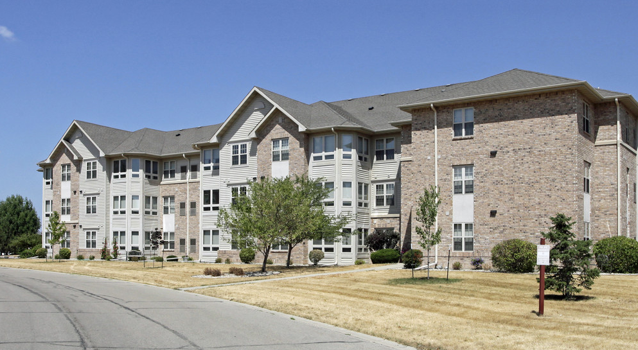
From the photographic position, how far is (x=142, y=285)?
89.3 ft

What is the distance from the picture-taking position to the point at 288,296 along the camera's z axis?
2104cm

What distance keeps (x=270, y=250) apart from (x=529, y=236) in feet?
61.1

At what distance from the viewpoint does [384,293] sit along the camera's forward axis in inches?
838

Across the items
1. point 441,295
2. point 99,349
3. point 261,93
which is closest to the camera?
point 99,349

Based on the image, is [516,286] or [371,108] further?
[371,108]

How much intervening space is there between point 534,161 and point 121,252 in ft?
116

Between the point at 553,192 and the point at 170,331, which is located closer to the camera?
the point at 170,331

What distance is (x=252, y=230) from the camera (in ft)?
104

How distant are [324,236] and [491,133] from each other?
10.6 meters

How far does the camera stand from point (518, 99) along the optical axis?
30972 millimetres

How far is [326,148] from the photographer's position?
40.4m

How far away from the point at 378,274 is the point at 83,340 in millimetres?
18004

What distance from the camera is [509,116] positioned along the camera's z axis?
31.1 m

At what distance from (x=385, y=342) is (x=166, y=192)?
42851mm

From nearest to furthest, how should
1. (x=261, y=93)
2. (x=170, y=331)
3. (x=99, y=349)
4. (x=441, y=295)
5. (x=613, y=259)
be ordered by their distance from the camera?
1. (x=99, y=349)
2. (x=170, y=331)
3. (x=441, y=295)
4. (x=613, y=259)
5. (x=261, y=93)

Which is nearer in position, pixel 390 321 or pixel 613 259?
pixel 390 321

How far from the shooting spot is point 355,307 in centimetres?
1788

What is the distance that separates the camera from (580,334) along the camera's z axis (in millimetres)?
12357

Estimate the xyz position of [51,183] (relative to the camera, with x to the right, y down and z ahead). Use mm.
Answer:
(-24823, 860, 58962)

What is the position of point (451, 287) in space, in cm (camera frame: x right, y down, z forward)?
(479, 407, 2202)

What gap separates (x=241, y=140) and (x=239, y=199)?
1111cm

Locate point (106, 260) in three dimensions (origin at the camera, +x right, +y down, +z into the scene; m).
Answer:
(-16.90, 6.84, 50.19)
